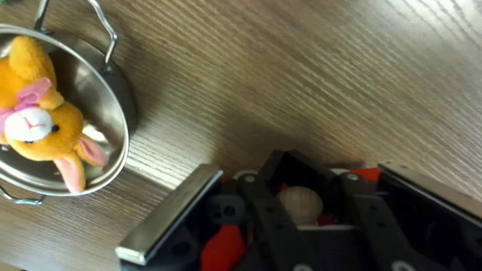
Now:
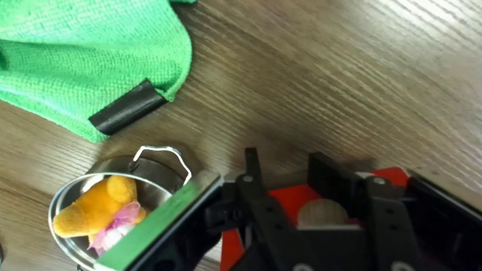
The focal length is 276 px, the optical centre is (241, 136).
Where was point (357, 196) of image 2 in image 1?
on the gripper
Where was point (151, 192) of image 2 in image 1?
[80, 84]
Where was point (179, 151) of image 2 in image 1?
[111, 27]
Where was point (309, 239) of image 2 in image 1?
on the gripper
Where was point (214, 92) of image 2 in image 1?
out of view
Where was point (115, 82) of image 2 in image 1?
out of view
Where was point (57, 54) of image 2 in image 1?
out of view
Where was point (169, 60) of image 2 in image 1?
out of view
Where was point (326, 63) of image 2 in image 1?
out of view
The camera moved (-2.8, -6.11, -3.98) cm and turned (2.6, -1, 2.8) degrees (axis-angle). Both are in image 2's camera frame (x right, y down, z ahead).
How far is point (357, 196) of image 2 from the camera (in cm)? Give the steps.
In image 1: it moves with the camera, so can't triangulate
Depth: about 14.1 cm
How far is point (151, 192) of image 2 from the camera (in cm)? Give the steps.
In image 1: (80, 84)
Lens distortion: small
Corrected for the turn = (80, 84) rotated by (-2.6, 1, -2.8) degrees = (85, 105)
Disparity in y = 105 - 192 = -87 px
Pixels from centre = 105 - 136 = -31 px
Depth = (focal length * move down - pixels from centre * move ahead) / disparity = (276 * (-6.11) - (-31) * (-3.98)) / (-87) = (-1686.36 - 123.38) / (-87) = -1809.74 / (-87) = 20.8 cm
